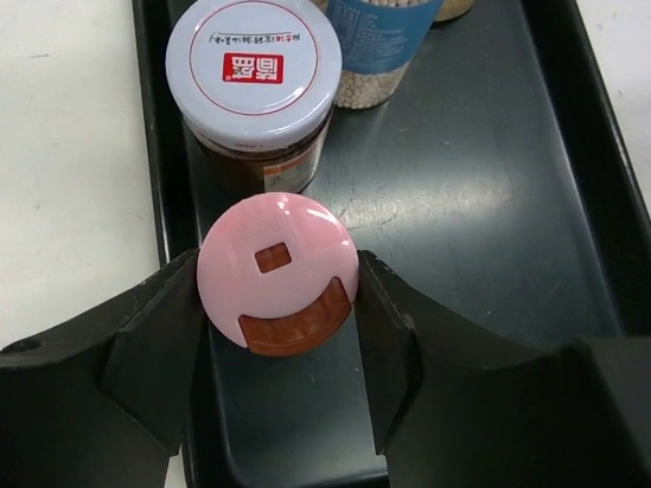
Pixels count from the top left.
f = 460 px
[request] is there a white-lidded brown jar here
[reply] yes
[request] Find a blue-labelled bottle and give the pixel. Don't guess: give "none" if it isn't shown.
[reply] 380,15
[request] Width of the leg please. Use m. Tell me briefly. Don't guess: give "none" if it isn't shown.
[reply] none
[request] Locate a black tray and estimate the distance from the camera (m). Don't guess: give "none" if it isn't shown.
[reply] 480,228, 0.248 m
